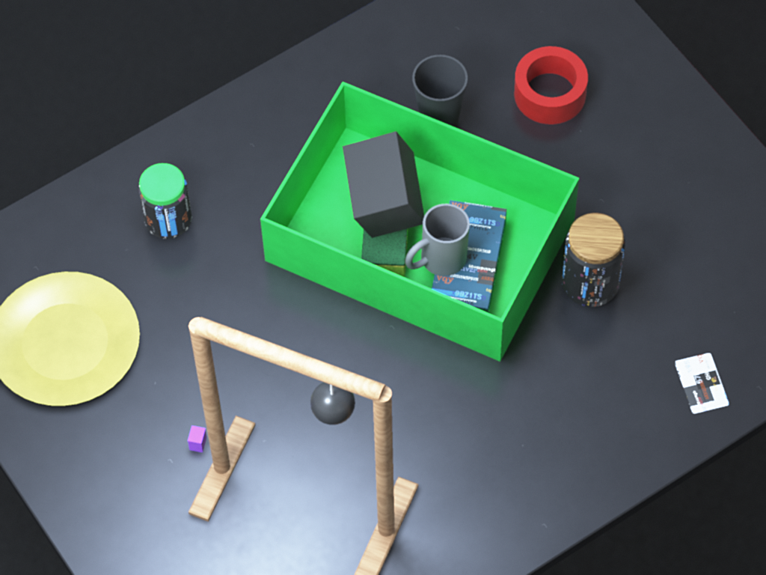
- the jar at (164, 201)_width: 0.07 meters
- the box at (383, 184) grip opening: 0.10 meters
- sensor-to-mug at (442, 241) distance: 3.46 meters
